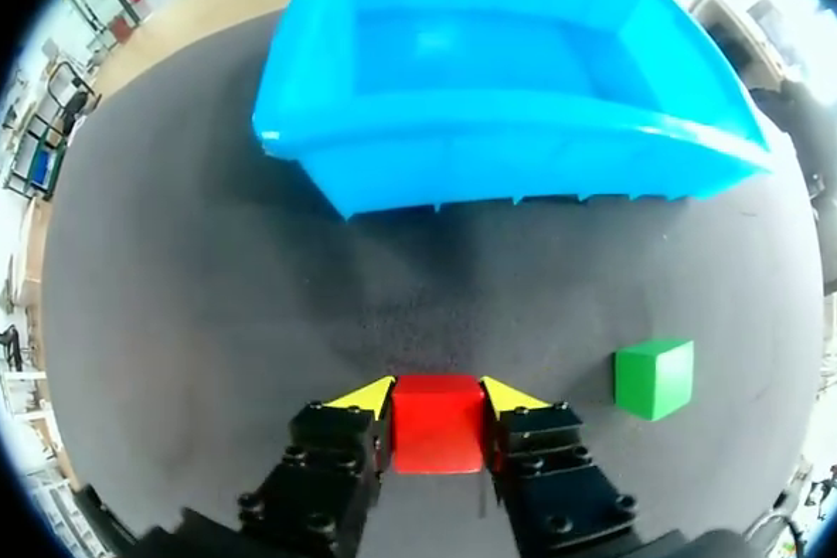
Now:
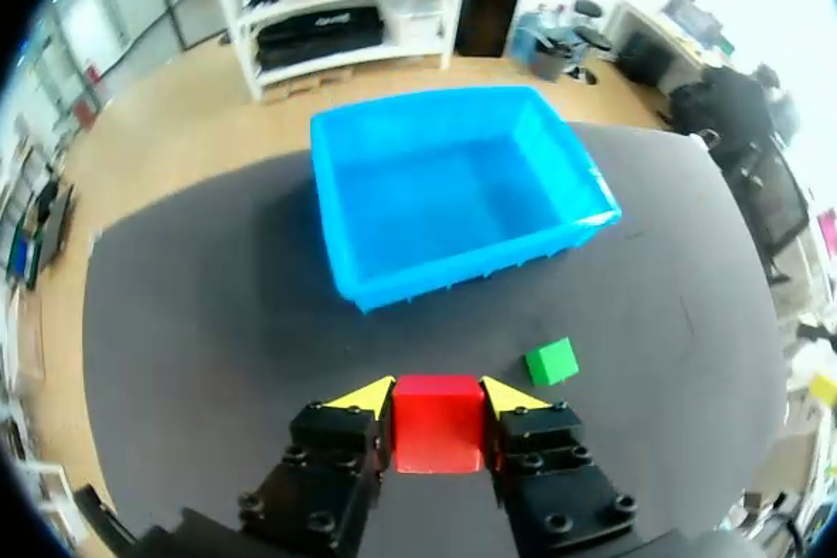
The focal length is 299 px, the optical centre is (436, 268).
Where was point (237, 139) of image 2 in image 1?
hidden
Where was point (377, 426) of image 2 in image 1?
on the gripper
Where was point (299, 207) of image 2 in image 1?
hidden
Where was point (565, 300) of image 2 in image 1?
[681, 276]
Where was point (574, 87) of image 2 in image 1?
hidden
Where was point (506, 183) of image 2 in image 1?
[613, 81]
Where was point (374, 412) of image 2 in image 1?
on the gripper
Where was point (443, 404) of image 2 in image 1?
moved
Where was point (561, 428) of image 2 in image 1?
on the gripper
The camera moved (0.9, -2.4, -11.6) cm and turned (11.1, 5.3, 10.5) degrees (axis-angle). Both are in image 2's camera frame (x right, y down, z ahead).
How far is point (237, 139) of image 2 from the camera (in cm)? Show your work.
Match in image 1: hidden, so can't triangulate
Depth by eye ≈ 116.4 cm
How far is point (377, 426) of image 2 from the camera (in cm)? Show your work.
Match in image 1: it moves with the camera, so can't triangulate
Depth by eye ≈ 7.8 cm
